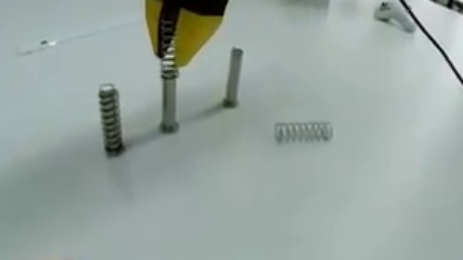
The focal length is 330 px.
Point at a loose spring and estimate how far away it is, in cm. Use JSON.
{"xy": [304, 132], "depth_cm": 29.9}
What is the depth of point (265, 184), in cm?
24.2
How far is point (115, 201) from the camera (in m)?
0.20
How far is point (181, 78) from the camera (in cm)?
35.7
